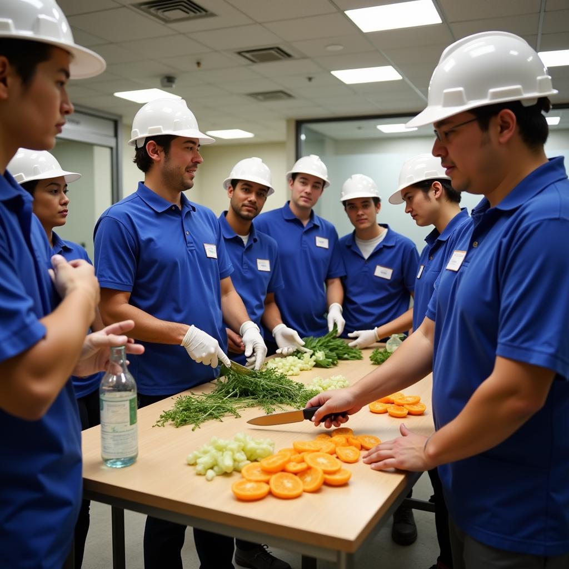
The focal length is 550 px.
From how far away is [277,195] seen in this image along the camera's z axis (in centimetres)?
1235

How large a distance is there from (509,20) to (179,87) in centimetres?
409

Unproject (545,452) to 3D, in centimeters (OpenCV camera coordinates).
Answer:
(59, 38, 125)

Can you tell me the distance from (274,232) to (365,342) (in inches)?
44.4

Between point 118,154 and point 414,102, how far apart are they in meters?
4.77

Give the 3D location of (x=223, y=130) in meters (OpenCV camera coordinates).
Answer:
(-1.15, -2.89, 10.36)

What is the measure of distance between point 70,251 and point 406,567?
7.96 ft

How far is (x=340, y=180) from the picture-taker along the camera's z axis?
8.85m

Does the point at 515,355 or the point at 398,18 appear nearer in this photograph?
the point at 515,355

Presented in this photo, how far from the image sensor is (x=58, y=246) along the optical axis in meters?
2.81

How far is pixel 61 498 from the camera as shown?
3.80ft

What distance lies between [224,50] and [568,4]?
3.20 meters

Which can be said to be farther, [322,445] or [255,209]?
[255,209]

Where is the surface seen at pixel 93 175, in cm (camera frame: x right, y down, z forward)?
(-307, -176, 890)

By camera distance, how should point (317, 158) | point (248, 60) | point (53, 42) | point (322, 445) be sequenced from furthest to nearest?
1. point (248, 60)
2. point (317, 158)
3. point (322, 445)
4. point (53, 42)

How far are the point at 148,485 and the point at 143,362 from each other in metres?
0.97

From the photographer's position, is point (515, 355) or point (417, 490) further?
point (417, 490)

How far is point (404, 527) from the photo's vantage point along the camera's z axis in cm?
318

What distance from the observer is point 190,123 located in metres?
2.51

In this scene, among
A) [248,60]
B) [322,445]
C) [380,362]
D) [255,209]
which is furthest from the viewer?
[248,60]

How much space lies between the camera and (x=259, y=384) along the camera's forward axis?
2223 mm

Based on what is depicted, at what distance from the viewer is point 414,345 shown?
72.9 inches

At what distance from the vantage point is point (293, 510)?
50.9 inches
